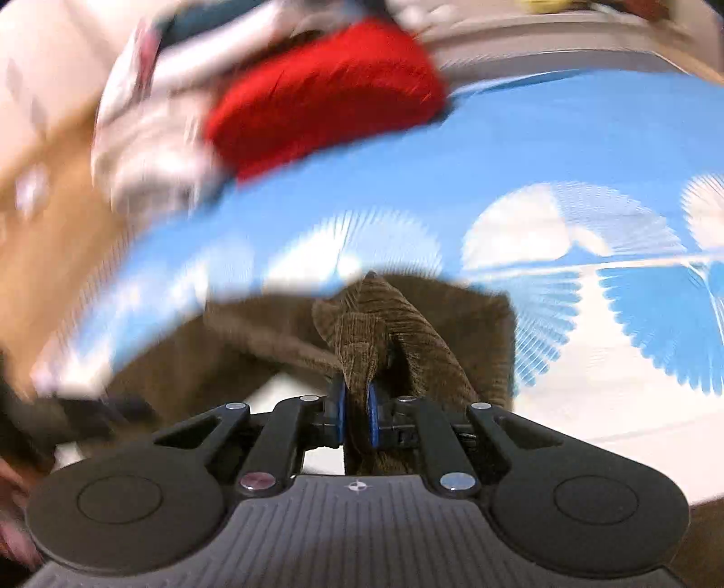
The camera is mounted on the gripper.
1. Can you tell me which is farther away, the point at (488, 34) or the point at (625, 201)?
The point at (488, 34)
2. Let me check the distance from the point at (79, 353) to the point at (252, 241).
69.2 cm
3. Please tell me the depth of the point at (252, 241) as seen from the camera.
64.5 cm
